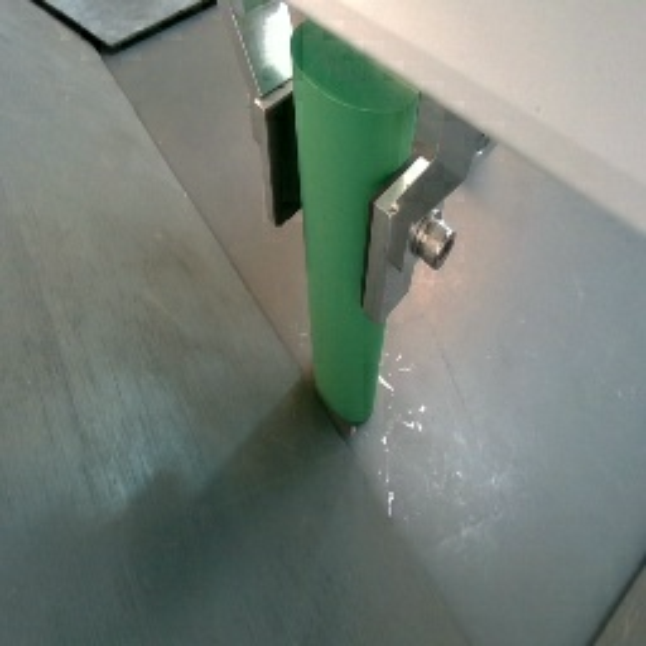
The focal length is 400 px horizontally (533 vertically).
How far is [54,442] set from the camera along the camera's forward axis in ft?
0.39

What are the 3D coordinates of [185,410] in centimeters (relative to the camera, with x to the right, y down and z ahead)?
(-5.2, 2.6, 15.7)

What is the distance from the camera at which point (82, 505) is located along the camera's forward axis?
112 millimetres

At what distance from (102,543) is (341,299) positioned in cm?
9.9

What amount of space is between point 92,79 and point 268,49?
0.28m

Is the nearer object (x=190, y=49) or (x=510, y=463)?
(x=510, y=463)

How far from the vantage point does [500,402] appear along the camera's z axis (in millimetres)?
226

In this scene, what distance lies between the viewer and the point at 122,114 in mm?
314

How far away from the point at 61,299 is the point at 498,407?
0.22 metres

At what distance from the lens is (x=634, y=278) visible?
0.847ft

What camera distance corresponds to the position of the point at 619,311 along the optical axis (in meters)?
0.25

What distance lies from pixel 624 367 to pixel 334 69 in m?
0.23

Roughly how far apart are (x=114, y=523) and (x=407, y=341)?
0.18 m

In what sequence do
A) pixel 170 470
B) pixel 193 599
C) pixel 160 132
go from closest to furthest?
pixel 193 599 < pixel 170 470 < pixel 160 132

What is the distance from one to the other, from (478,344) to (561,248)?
0.09 metres

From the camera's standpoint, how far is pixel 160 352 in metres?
0.17

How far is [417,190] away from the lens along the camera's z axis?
11.0 centimetres

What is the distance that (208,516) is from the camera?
134 mm

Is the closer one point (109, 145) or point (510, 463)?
point (510, 463)

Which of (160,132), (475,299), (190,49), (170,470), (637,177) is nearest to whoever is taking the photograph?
(637,177)

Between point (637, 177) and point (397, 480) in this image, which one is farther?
point (397, 480)

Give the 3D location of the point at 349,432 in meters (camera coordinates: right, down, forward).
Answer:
(0.019, 0.046, 0.222)

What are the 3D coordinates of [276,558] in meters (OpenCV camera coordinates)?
(-0.014, 0.063, 0.138)
